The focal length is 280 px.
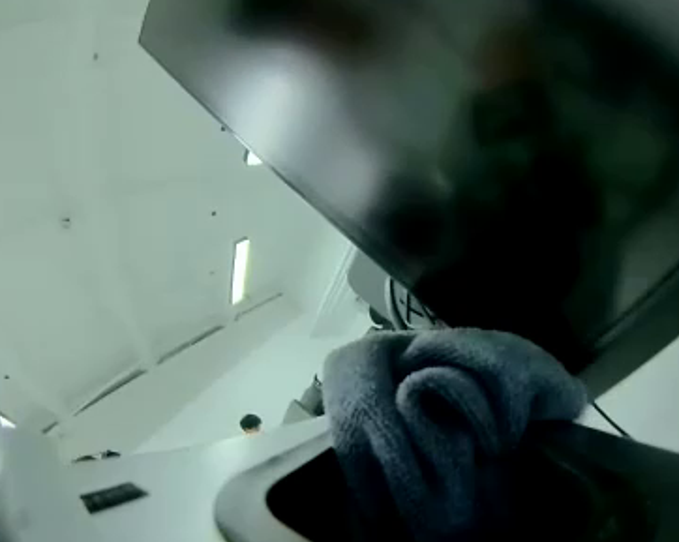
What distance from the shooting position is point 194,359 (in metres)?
4.660

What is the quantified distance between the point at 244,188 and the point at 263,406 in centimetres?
316.6

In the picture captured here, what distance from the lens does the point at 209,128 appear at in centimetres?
269.0

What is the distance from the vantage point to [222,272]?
4500 millimetres

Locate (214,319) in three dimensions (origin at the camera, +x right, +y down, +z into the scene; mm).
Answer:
(-2218, 838, 5127)

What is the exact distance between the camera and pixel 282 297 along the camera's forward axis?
6057 millimetres

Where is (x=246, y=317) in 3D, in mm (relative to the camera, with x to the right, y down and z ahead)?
(-1758, 864, 5510)

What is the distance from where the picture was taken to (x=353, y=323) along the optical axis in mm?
5451

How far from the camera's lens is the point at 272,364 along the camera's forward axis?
16.185ft

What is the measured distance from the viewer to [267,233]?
466.0 centimetres

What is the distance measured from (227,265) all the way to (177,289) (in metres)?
0.843

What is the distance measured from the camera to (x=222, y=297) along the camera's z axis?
494.6cm

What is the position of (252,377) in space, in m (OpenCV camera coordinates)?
(-1.478, 1.713, 4.679)

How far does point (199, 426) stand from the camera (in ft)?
12.861
